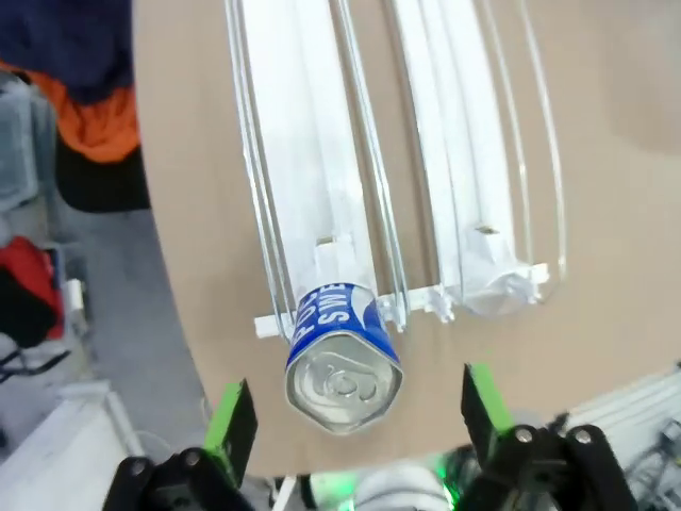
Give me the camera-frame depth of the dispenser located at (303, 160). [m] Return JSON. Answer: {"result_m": 0.274}
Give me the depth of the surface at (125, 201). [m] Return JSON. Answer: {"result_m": 0.763}
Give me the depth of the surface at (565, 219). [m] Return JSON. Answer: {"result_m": 0.298}
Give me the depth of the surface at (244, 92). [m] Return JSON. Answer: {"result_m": 0.264}
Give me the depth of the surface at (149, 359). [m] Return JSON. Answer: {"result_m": 1.268}
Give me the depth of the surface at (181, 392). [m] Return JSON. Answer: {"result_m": 1.298}
